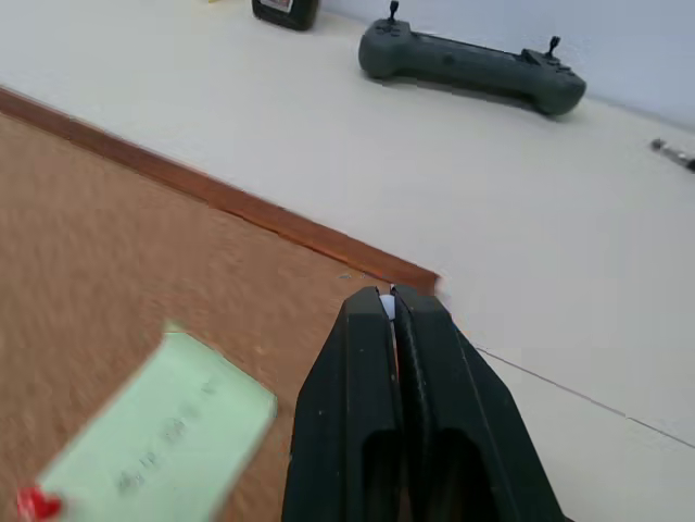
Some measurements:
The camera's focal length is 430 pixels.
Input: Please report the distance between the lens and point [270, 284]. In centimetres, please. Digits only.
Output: 19.7
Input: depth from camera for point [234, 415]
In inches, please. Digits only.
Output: 6.0
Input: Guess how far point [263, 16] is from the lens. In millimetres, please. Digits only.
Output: 472
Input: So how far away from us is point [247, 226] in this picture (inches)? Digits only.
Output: 8.7
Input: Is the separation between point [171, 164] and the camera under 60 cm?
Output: Yes.
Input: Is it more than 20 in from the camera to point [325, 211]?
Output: No.
